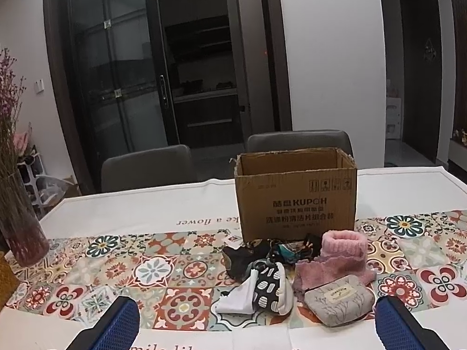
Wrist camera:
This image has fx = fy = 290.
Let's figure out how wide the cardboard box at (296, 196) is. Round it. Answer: 23 centimeters
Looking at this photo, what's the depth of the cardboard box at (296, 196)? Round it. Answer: Depth: 54 centimeters.
